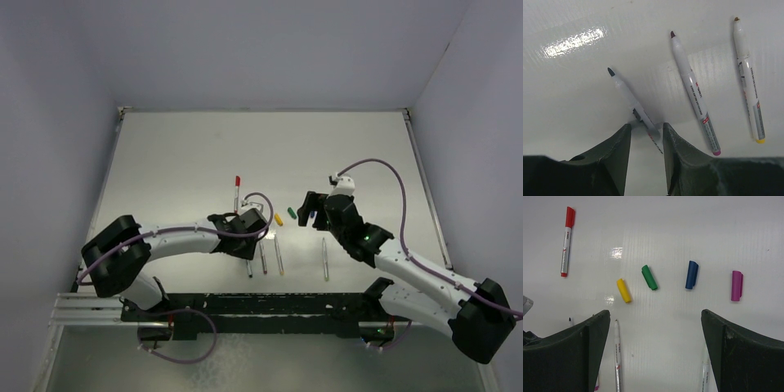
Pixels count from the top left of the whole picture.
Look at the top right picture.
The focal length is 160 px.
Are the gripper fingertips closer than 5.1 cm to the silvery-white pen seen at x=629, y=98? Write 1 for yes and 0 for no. 1
